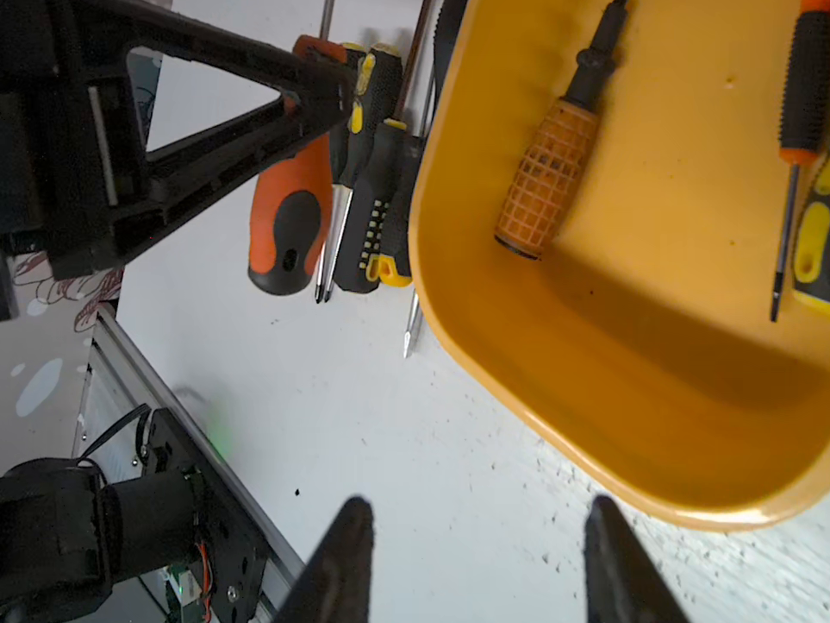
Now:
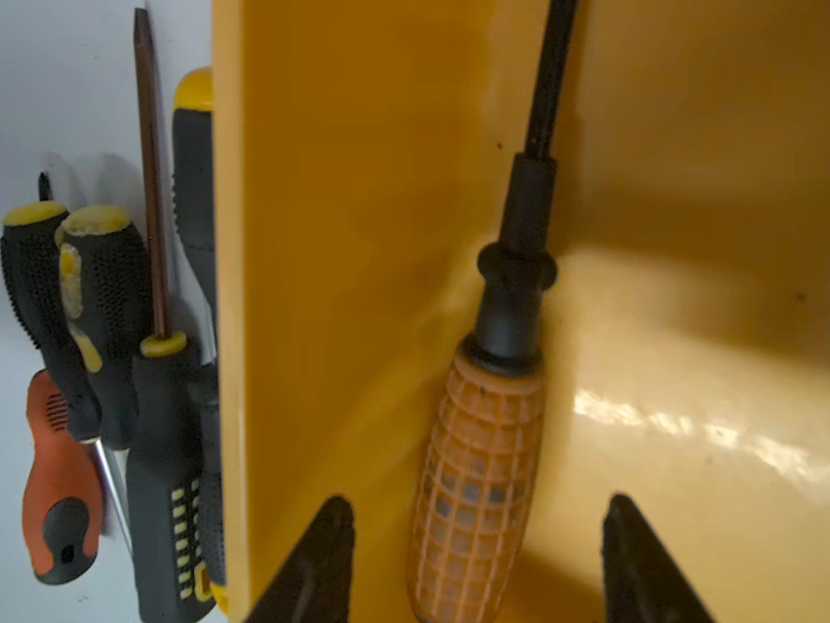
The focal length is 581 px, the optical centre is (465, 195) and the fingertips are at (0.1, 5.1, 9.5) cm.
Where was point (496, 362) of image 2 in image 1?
[575, 103]
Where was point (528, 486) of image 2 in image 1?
[576, 177]
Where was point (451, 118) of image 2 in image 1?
out of view
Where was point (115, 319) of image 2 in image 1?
[376, 104]
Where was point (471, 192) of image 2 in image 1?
[581, 32]
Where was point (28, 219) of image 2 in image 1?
[352, 47]
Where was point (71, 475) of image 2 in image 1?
[314, 174]
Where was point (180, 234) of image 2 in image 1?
[436, 39]
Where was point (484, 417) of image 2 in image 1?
[561, 123]
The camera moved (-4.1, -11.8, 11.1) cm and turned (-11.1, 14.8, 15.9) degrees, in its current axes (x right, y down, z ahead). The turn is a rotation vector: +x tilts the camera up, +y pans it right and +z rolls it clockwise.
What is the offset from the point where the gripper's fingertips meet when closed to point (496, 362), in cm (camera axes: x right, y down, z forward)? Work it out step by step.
In image 1: (575, 103)
Lens distortion: small
Corrected for the turn = (575, 103) rotated by (11.1, -14.8, -15.9) degrees = (380, -22)
Parallax in y = -22 − 362 = -384 px
Pixels from centre = -22 − 195 = -217 px
Depth = (focal length × move down − pixels from centre × move ahead) / parallax = (581 × (-11.8) − (-217) × 11.1) / (-384) = (-6855.8 − (-2408.7)) / (-384) = -4447.1 / (-384) = 11.6 cm
Right of the camera ≈ 0.6 cm
Down from the camera ≈ 3.1 cm
Offset = (right, down, depth) − fingertips = (0.6, 3.1, 11.6) − (0.1, 5.1, 9.5) = (0.5, -2.0, 2.1) cm
Between the fingers? no
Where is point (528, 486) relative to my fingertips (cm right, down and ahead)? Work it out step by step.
In image 1: (576, 177)
Lens distortion: small
Corrected for the turn = (576, 177) rotated by (11.1, -14.8, -15.9) degrees = (402, 55)
Parallax in y = 55 − 486 = -431 px
Pixels from centre = 55 − 195 = -140 px
Depth = (focal length × move down − pixels from centre × move ahead) / parallax = (581 × (-11.8) − (-140) × 11.1) / (-431) = (-6855.8 − (-1554)) / (-431) = -5301.8 / (-431) = 12.3 cm
Right of the camera ≈ 1.3 cm
Down from the camera ≈ 5.7 cm
Offset = (right, down, depth) − fingertips = (1.3, 5.7, 12.3) − (0.1, 5.1, 9.5) = (1.2, 0.6, 2.8) cm
Between the fingers? no
